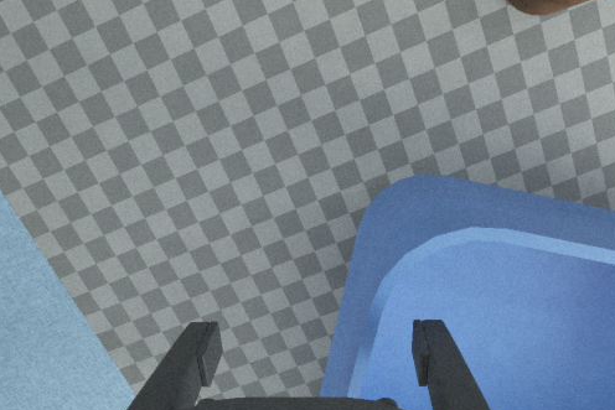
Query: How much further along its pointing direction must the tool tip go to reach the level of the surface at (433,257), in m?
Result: 0.067 meters
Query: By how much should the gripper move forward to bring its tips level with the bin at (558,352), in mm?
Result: 62 millimeters
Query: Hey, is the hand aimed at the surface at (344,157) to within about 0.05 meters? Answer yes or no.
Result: Yes
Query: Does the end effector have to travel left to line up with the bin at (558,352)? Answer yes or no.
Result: No
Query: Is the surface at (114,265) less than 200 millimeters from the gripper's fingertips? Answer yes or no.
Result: Yes
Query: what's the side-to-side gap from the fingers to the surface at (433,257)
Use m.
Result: 0.049 meters to the right
